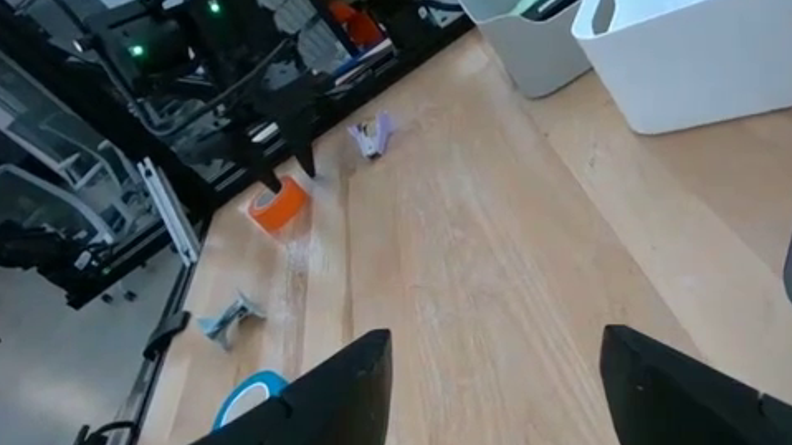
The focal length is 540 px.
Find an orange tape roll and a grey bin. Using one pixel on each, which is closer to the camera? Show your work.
Orange tape roll: pixel (273, 209), depth ~ 57.4 cm
Grey bin: pixel (534, 45), depth ~ 41.4 cm
Compare the depths: 41.4 < 57.4
Closer to the camera: grey bin
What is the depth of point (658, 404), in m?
0.082
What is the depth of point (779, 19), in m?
0.256
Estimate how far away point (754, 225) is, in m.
0.265
